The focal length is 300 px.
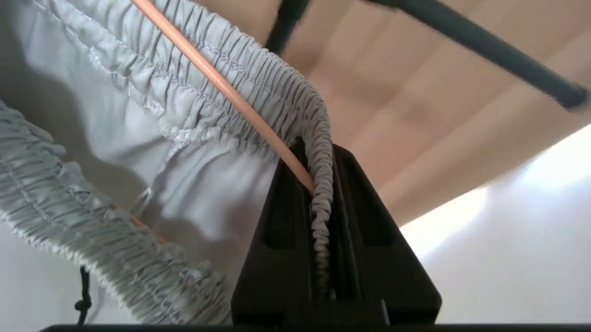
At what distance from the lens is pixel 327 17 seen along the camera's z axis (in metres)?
0.50

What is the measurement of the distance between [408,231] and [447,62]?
57.0 cm

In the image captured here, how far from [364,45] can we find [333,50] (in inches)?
2.17

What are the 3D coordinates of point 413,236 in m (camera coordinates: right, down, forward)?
(0.377, 0.219, 0.947)

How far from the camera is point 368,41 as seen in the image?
536mm

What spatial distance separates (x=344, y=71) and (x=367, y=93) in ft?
0.25

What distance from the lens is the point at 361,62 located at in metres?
0.57

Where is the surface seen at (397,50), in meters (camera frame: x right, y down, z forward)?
(0.191, -0.214, 0.551)

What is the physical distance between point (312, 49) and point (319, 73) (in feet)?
0.18

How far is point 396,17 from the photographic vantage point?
500 mm

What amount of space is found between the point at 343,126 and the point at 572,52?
1.450 ft

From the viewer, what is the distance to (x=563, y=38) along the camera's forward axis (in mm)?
527

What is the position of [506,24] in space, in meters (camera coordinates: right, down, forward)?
(0.358, -0.240, 0.502)

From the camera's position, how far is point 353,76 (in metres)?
0.60

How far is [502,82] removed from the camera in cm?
60.4

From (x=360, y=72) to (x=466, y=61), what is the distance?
198 millimetres

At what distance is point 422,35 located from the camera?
52.5cm

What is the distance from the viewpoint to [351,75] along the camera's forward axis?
23.68 inches
